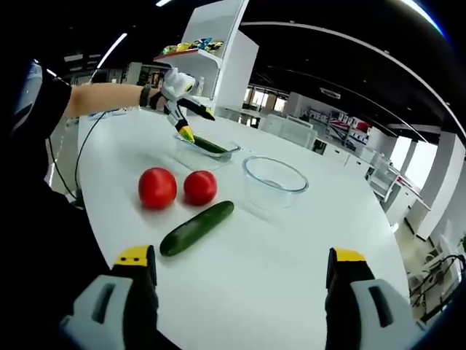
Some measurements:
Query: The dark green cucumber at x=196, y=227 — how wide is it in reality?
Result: 3.1 cm
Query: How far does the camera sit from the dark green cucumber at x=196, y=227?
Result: 20.8 cm
